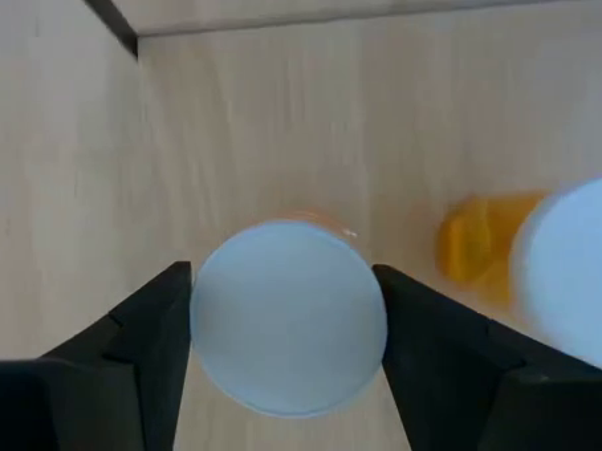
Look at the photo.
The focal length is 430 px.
Question: Looking at the picture, what's the actual width of the white cap at (287, 299)? A rough figure will do. Don't use digits.
Answer: Four centimetres.

Question: Tell me how far into the scene the white cap at (287, 299) sits, measured from the camera. A rough figure will do. Don't use digits.
Answer: Nine centimetres.

